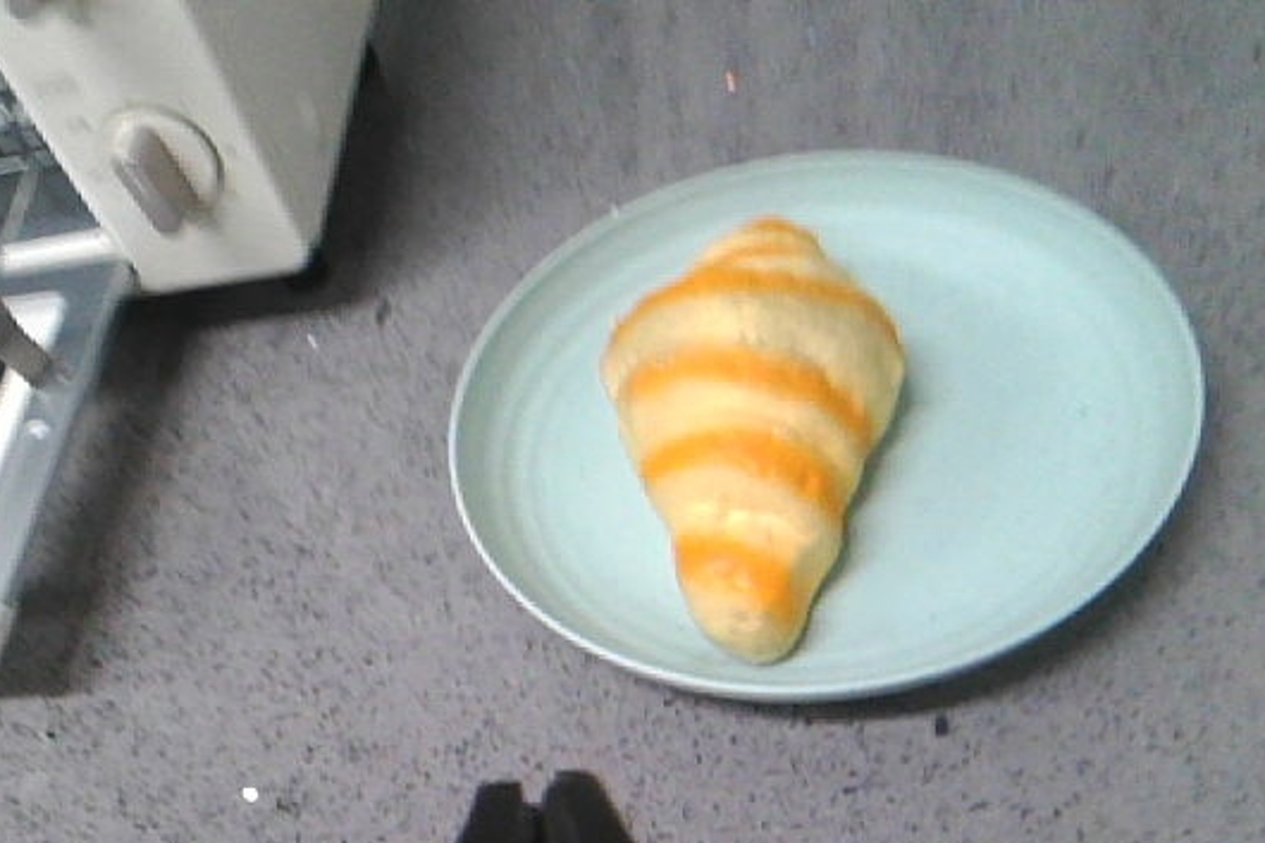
the bread est. width	0.077 meters
distance from the bread located at (755, 419) to the pale blue plate located at (1020, 478)	0.076 meters
the bread depth value	0.300 meters
